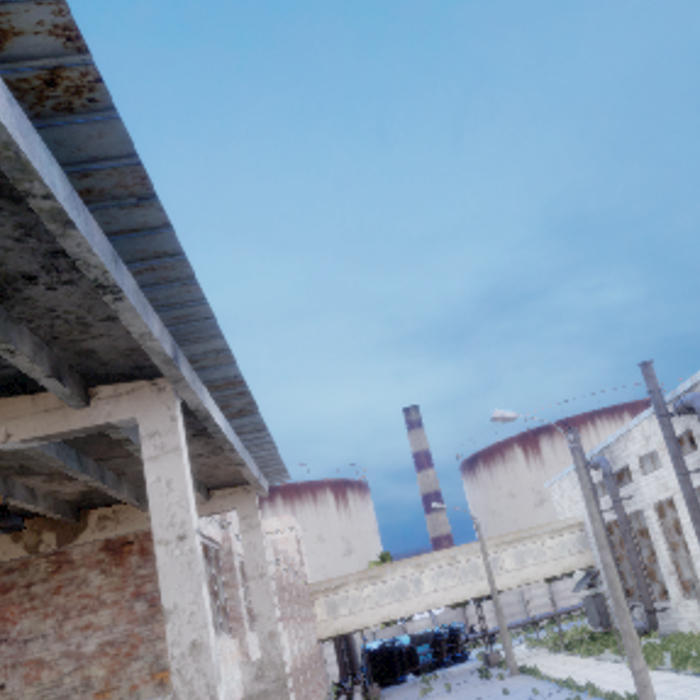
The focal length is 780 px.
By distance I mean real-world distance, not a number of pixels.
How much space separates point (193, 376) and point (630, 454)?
3777 centimetres

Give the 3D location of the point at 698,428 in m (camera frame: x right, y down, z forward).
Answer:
(15.81, 3.53, 33.09)

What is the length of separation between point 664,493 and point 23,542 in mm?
32091

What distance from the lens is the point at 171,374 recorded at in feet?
26.0

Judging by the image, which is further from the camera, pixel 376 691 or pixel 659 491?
pixel 376 691

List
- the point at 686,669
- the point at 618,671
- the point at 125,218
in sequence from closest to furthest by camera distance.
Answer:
the point at 125,218 → the point at 686,669 → the point at 618,671

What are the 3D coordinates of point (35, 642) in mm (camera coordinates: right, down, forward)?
(-5495, 5290, 15270)

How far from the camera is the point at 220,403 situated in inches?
399

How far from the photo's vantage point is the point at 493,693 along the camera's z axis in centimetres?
3808

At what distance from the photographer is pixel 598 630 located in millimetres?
51294

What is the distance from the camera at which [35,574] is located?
51.4 ft

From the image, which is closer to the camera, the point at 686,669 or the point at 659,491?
the point at 686,669

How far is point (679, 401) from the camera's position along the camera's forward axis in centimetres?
3203

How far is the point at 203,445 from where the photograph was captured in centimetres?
1207

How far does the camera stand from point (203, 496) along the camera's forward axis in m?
14.6

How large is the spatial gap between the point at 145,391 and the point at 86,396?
0.55 meters

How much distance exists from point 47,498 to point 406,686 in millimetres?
46102

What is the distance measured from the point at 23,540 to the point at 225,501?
138 inches

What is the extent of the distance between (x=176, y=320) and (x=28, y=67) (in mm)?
3475

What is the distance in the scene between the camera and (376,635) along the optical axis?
7277 centimetres

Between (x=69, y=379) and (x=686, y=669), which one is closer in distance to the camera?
(x=69, y=379)

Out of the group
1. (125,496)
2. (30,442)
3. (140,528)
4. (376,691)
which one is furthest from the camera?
(376,691)

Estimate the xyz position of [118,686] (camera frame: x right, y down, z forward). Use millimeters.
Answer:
(-4006, 6067, 14976)
